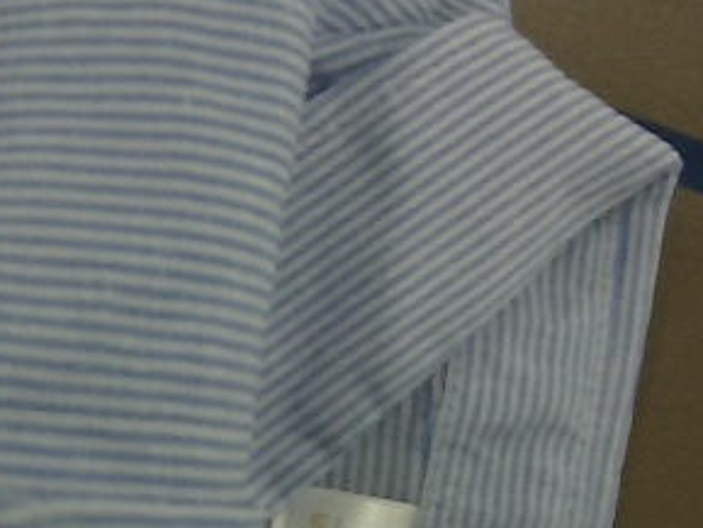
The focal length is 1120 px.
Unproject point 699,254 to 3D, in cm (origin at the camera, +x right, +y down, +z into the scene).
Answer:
(6.3, -0.1, 20.9)

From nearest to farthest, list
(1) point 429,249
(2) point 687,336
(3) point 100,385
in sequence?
(3) point 100,385 < (1) point 429,249 < (2) point 687,336

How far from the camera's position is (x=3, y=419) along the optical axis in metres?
0.14

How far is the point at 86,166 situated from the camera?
15.0 centimetres

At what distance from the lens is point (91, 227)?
0.15 m

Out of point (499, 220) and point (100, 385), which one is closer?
point (100, 385)

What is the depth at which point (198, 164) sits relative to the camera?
15.3cm

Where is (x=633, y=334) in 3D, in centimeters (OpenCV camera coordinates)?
(4.9, 1.2, 19.9)

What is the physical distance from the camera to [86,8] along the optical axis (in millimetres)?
157

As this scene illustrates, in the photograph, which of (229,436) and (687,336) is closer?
(229,436)

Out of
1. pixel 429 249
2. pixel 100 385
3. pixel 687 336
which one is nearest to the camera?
pixel 100 385

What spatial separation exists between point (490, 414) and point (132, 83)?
0.08 meters

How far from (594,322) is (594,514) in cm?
3.3

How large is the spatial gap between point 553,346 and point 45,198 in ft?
0.29

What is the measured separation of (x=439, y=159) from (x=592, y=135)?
27mm

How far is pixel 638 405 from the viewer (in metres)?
0.20

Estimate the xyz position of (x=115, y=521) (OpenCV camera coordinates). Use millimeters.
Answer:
(-30, 32, 138)

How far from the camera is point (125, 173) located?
0.494ft

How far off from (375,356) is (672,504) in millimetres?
62

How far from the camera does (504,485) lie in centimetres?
18.8

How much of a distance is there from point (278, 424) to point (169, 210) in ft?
0.14

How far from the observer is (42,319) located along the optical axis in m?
0.14

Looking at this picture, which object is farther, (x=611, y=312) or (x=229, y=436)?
(x=611, y=312)
